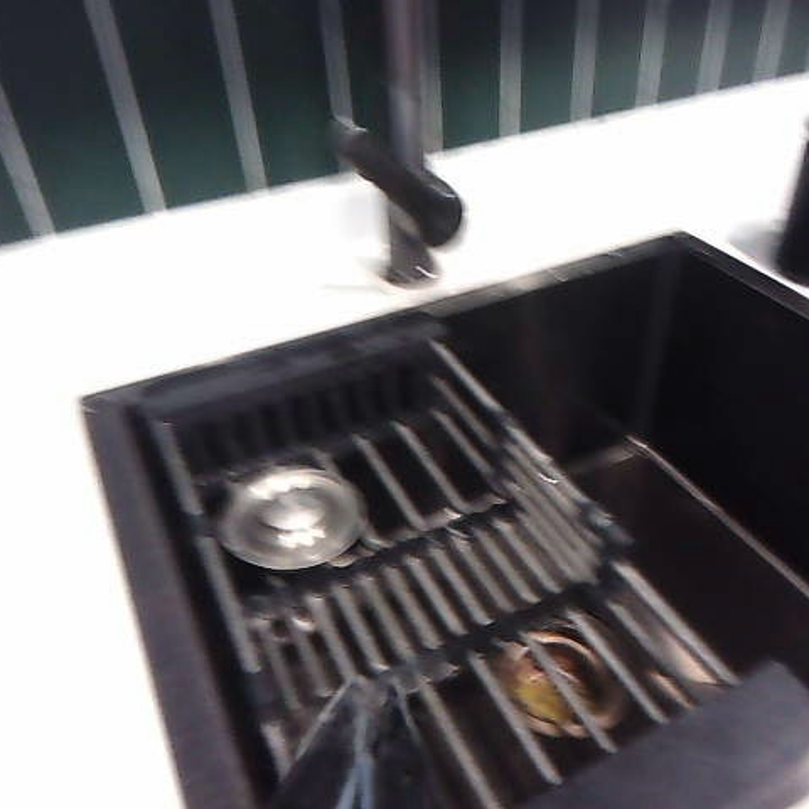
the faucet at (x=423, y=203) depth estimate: 50.3 centimeters
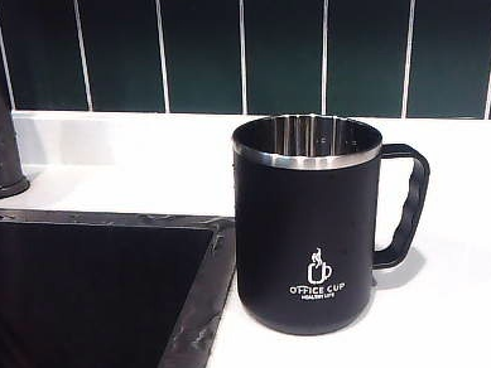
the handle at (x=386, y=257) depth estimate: 35.9 centimeters
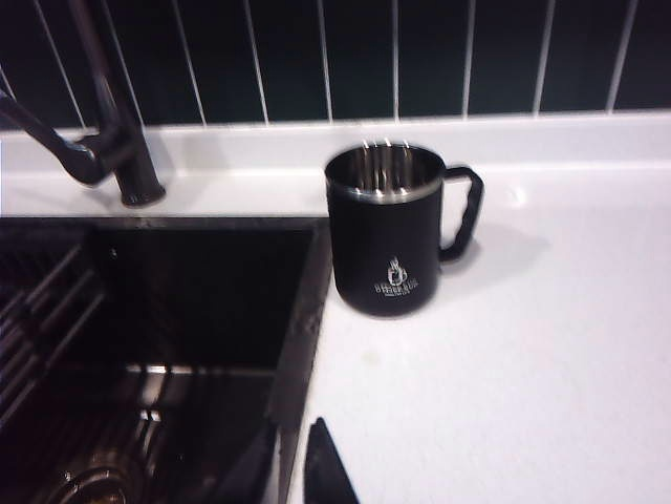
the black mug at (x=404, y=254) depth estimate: 32.8 centimeters
